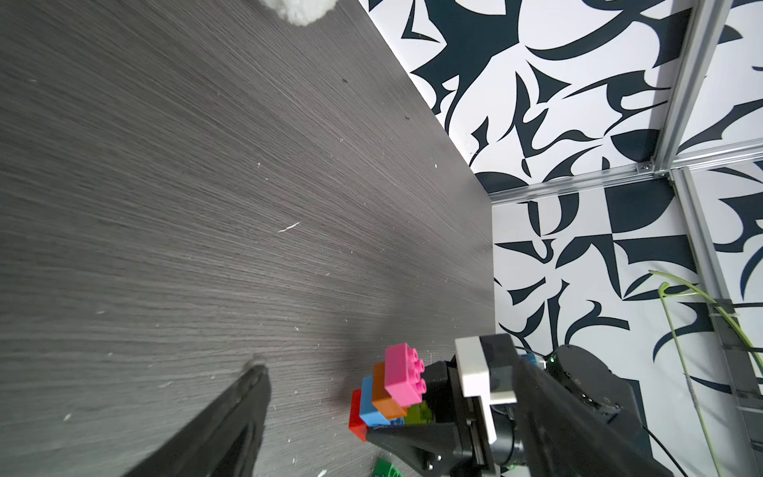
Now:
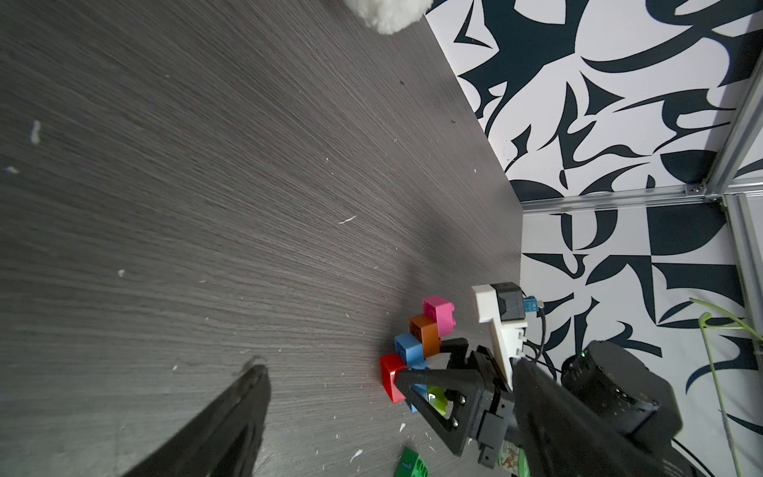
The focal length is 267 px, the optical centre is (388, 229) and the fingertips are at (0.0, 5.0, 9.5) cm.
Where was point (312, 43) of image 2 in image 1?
[231, 41]
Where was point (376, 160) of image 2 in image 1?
[319, 162]
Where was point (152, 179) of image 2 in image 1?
[20, 201]
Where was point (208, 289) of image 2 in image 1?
[109, 321]
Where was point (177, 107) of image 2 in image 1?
[50, 117]
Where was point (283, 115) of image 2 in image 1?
[199, 119]
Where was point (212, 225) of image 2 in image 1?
[109, 247]
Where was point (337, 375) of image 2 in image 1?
[289, 395]
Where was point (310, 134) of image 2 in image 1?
[235, 139]
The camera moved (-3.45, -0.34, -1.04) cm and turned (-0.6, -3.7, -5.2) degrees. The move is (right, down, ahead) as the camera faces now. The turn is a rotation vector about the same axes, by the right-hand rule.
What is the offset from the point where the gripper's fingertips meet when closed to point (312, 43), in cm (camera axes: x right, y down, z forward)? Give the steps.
In image 1: (231, 41)
Lens distortion: small
With the camera's turn undone = (231, 41) rotated by (0.6, 3.7, 5.2) degrees = (269, 31)
Disparity in x = 269 − 312 = -43 px
Pixels from centre = 269 − 388 = -119 px
Depth = (focal length × move right − pixels from centre × move ahead) ÷ disparity = (267 × (-3.45) − (-119) × (-1.04)) ÷ (-43) = (-921.15 − 123.76) ÷ (-43) = -1044.91 ÷ (-43) = 24.3 cm
Right of the camera ≈ -6.9 cm
Down from the camera ≈ -15.9 cm
Offset = (right, down, depth) − fingertips = (-6.9, -15.9, 24.3) − (0.0, 5.0, 9.5) = (-6.9, -20.9, 14.8) cm
Between the fingers? no
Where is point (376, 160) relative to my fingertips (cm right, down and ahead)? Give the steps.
In image 1: (319, 162)
Lens distortion: small
With the camera's turn undone = (319, 162) rotated by (0.6, 3.7, 5.2) degrees = (343, 155)
Disparity in x = 343 − 376 = -33 px
Pixels from centre = 343 − 388 = -45 px
Depth = (focal length × move right − pixels from centre × move ahead) ÷ disparity = (267 × (-3.45) − (-45) × (-1.04)) ÷ (-33) = (-921.15 − 46.8) ÷ (-33) = -967.95 ÷ (-33) = 29.3 cm
Right of the camera ≈ -1.4 cm
Down from the camera ≈ -7.1 cm
Offset = (right, down, depth) − fingertips = (-1.4, -7.1, 29.3) − (0.0, 5.0, 9.5) = (-1.4, -12.1, 19.8) cm
Between the fingers? no
